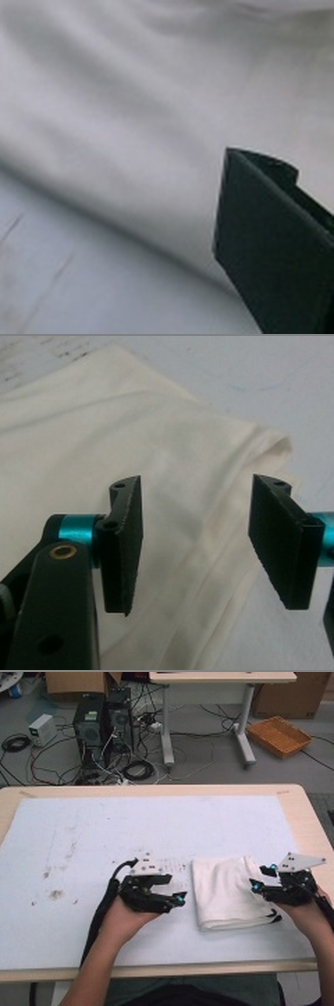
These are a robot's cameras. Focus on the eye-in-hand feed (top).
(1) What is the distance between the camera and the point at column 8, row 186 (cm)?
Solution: 18.4 cm
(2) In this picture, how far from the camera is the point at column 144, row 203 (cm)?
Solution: 19.0 cm
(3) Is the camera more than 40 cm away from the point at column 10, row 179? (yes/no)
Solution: No
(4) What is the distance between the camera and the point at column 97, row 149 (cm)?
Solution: 19.8 cm
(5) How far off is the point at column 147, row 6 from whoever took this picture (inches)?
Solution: 10.4 in
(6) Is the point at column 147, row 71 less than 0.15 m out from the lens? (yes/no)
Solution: No
